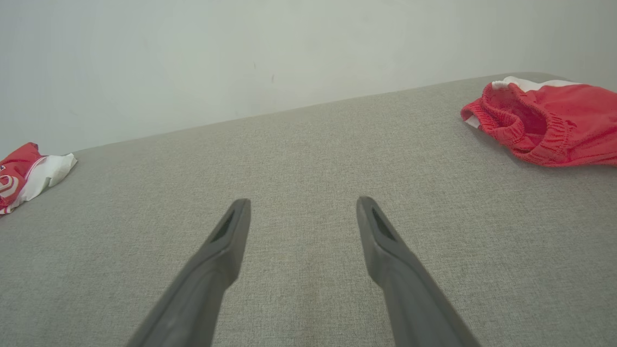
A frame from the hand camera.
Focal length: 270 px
Q: Distance of the point at 374,74 from the lens?
A: Roughly 0.619 m.
Q: Which one is deeper in the image, the point at 355,1 or the point at 443,175?
A: The point at 355,1.
Q: Can you tell me which is farther away, the point at 347,316 or the point at 466,226?
A: The point at 466,226 is deeper.
